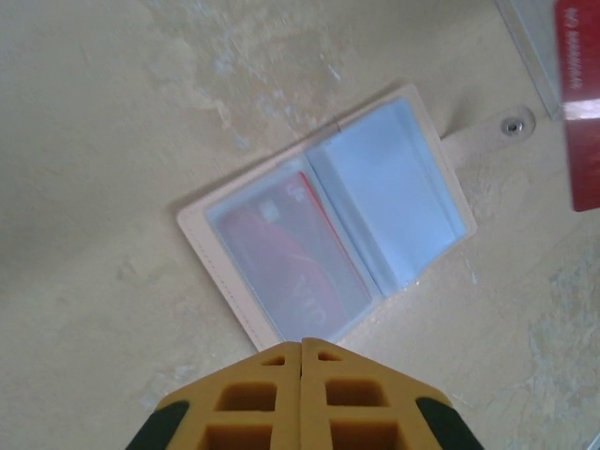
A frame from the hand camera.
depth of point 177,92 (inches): 7.0
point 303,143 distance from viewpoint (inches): 7.9
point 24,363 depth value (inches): 6.1
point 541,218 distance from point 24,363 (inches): 12.8
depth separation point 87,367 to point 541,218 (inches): 4.2
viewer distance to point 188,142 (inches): 7.1
